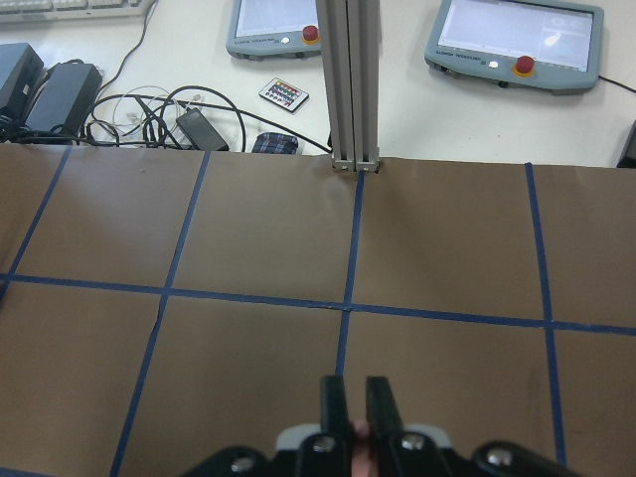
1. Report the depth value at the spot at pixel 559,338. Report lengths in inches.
21.4 inches.
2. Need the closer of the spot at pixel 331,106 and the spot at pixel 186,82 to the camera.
The spot at pixel 331,106, by the look of it.
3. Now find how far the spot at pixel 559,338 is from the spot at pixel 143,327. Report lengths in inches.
It comes to 20.3 inches.
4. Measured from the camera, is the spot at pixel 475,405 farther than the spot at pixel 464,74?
No
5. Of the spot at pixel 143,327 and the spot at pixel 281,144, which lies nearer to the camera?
The spot at pixel 143,327 is nearer the lens.
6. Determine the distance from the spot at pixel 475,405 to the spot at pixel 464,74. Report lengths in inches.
Around 22.9 inches.
